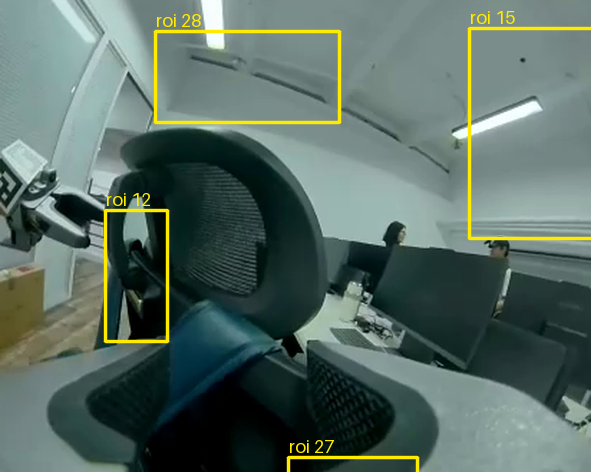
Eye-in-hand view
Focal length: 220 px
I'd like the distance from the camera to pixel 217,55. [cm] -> 244cm
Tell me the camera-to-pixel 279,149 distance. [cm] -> 281cm
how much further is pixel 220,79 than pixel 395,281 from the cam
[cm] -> 166cm
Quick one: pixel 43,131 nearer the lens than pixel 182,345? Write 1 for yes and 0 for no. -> 0
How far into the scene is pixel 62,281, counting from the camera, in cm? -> 115cm
